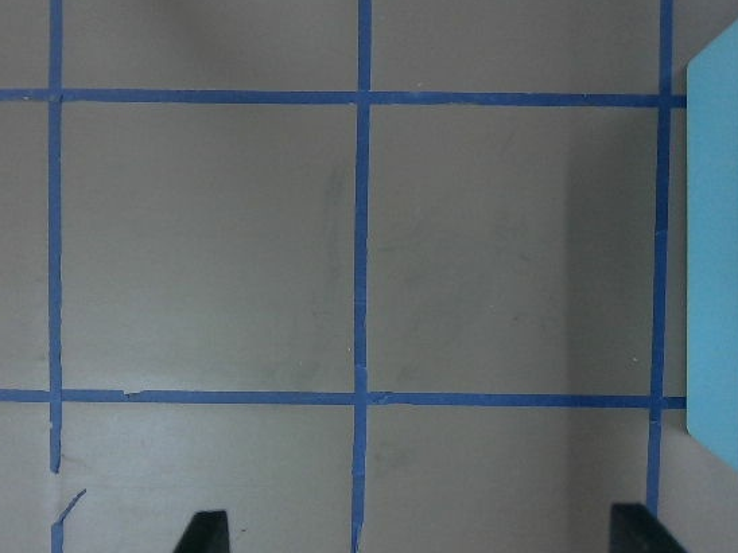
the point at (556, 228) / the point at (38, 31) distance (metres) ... 0.437
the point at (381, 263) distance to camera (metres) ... 0.501
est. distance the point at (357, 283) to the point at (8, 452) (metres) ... 0.318
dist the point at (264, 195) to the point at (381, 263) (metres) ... 0.107
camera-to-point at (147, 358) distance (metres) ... 0.504
